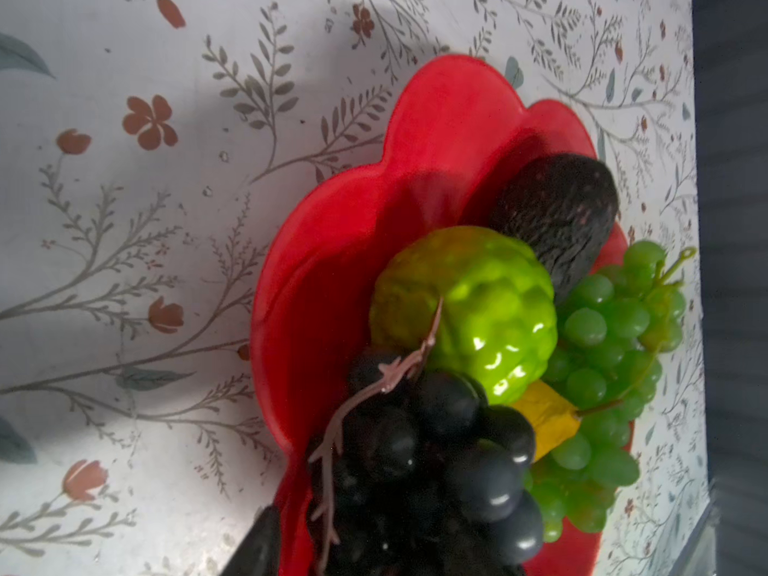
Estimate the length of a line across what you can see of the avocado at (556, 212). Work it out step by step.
Real span ~ 4.9 cm
Edge pixels: (515, 175), (600, 251)
Span in the image = sqrt((600 - 515)**2 + (251 - 175)**2) = 114 px
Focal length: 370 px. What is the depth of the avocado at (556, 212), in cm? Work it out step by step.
Distance = focal length * real span / span in the image = 370 * 4.9 / 114 = 15.9 cm
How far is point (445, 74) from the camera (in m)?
0.129
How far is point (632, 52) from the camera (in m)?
0.337
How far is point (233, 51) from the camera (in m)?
0.137
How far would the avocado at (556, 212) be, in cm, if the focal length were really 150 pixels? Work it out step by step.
Distance = focal length * real span / span in the image = 150 * 4.9 / 114 = 6.4 cm
